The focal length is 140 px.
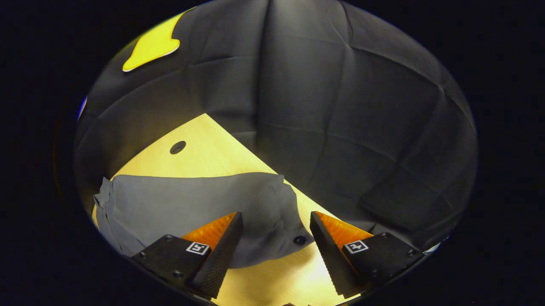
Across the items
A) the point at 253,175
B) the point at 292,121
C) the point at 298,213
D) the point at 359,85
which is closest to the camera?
the point at 298,213

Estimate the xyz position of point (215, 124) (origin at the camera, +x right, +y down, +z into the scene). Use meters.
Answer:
(-0.163, -0.102, 0.352)

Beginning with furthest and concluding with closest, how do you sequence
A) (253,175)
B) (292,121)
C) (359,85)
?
(292,121)
(359,85)
(253,175)

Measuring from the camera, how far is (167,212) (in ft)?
0.534

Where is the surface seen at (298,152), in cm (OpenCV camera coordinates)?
(9.6, -1.8, 51.0)

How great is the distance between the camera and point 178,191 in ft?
0.640

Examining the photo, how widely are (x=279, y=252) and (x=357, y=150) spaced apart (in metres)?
0.409

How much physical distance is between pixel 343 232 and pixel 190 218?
8.10 inches

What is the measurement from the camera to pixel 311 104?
0.389 metres

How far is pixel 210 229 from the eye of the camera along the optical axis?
95 mm

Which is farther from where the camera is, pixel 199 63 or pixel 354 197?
pixel 354 197

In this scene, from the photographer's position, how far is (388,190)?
0.369 m

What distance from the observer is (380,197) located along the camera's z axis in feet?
1.319

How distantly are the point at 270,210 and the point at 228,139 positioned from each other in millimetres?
206

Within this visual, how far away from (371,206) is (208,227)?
0.614m

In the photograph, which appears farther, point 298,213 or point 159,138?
point 159,138

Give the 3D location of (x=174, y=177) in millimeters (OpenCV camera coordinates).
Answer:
(-206, 49, 226)

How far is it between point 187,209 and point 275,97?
1.437ft

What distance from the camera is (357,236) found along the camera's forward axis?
7.5 centimetres

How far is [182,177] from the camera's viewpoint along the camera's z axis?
226 millimetres

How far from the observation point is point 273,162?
0.599 metres

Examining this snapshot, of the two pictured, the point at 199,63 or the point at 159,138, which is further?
the point at 159,138

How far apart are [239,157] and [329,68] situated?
377 mm
